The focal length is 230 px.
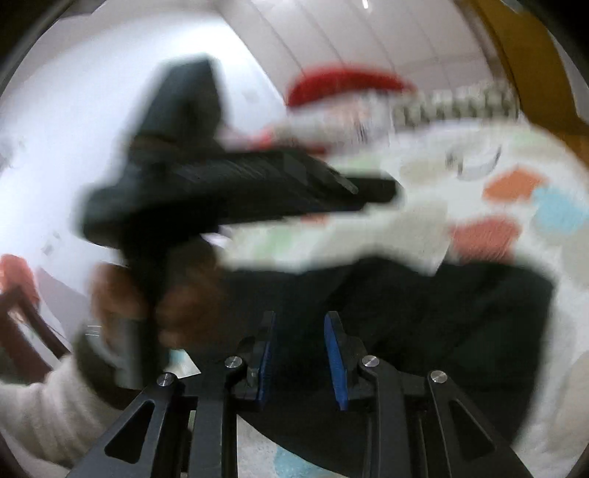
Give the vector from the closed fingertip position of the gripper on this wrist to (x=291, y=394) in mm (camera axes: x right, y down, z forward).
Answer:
(-5, 81, 46)

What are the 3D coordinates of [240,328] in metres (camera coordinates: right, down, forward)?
(-0.066, 0.082, 0.258)

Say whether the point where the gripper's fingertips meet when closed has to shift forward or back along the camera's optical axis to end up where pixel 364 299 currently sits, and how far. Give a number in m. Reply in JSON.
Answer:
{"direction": "forward", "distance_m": 0.076}

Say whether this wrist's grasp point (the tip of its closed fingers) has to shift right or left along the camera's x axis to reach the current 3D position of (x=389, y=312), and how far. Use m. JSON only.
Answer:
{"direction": "right", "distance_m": 0.081}

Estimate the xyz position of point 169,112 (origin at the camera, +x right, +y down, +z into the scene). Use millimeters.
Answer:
(-63, -74, 82)

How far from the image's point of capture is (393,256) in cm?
24.7

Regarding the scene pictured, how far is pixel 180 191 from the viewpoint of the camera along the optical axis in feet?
0.242

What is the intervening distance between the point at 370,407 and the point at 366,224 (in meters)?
0.293

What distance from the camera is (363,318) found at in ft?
0.631

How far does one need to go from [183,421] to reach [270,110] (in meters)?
2.536

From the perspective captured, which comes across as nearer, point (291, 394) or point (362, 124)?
point (291, 394)

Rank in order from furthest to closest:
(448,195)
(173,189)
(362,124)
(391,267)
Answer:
(362,124)
(448,195)
(391,267)
(173,189)

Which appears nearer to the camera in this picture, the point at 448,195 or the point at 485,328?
the point at 485,328

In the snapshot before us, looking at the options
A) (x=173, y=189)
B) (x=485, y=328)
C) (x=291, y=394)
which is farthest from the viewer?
(x=291, y=394)

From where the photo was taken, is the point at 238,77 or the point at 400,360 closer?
the point at 400,360

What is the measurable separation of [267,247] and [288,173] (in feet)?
1.222

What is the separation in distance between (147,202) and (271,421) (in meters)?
0.191

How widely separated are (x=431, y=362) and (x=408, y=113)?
640mm

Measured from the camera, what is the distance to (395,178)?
37.7cm

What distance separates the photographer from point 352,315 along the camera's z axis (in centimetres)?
20.0

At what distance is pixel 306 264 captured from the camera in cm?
32.9

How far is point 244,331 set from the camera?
0.253 meters

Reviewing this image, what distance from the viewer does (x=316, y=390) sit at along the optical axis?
16.8cm

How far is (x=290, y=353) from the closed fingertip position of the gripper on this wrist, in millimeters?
90

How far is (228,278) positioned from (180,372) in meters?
0.168

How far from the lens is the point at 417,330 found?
6.30 inches

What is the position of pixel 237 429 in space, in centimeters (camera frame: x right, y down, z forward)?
(-5.8, 17.0, 17.7)
